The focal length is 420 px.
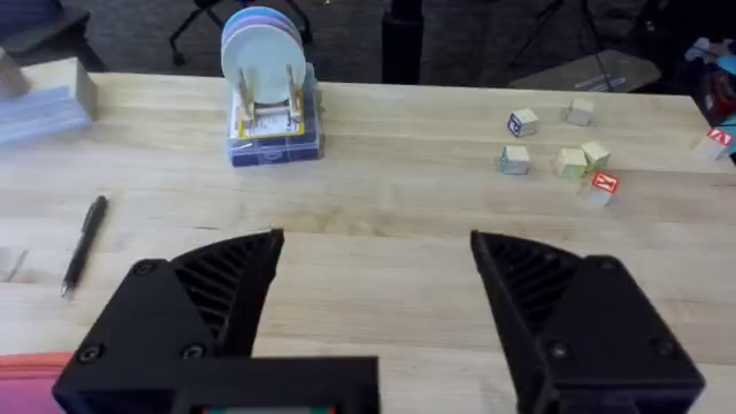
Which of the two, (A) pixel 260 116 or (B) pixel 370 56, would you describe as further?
(B) pixel 370 56

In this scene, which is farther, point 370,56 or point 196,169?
point 370,56

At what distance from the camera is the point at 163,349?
0.108 meters

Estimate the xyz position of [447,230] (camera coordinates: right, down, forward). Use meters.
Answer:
(0.097, 0.038, 0.544)

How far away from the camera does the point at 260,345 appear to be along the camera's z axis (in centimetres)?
45.3

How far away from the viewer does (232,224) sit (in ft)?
1.799

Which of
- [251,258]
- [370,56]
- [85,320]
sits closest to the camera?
[251,258]

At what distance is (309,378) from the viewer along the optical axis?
0.309ft

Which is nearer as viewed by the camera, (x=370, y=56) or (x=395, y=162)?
(x=395, y=162)

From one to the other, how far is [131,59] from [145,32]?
0.831 feet

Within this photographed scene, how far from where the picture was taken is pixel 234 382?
0.311ft

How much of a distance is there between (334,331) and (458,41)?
223.7cm

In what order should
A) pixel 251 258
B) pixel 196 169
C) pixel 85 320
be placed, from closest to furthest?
pixel 251 258, pixel 85 320, pixel 196 169

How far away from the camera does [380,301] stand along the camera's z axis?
1.588 feet

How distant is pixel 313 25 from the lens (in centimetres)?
248.6

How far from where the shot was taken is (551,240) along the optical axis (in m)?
0.534

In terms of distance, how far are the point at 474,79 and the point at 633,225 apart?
174.5cm

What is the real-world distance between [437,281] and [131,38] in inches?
98.10

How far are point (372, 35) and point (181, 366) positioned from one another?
253.6 centimetres

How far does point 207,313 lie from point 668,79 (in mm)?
2574

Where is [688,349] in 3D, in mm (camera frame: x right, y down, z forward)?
(338, 159, 450)

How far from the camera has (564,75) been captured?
2086mm

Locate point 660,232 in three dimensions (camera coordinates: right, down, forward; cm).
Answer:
(37.1, 4.1, 54.2)
